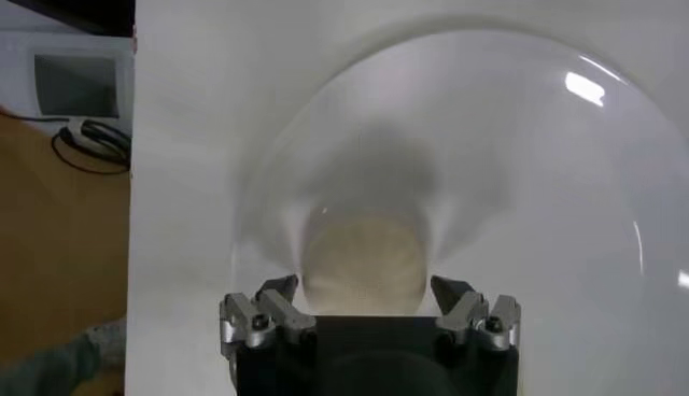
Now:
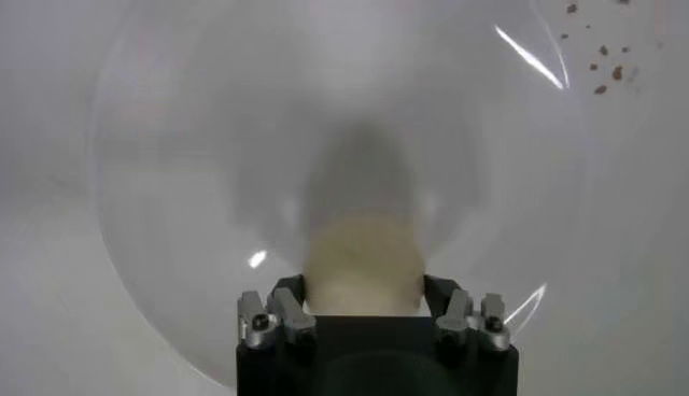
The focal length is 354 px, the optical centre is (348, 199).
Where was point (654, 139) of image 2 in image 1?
out of view
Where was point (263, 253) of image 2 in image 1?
hidden
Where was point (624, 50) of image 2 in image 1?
out of view
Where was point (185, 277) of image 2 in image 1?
hidden
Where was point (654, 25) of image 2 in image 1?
out of view
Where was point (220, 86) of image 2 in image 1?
[348, 195]
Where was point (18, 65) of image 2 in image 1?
[171, 169]
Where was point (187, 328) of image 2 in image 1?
out of view
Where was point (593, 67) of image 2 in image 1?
out of view
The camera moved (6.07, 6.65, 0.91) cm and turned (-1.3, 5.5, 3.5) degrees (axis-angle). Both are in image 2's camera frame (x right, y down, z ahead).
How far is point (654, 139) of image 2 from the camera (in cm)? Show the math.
Same point in image 1: out of view, so can't triangulate
Estimated depth ≈ 27.5 cm
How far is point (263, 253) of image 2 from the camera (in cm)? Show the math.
Same point in image 1: hidden, so can't triangulate
Estimated depth ≈ 24.5 cm
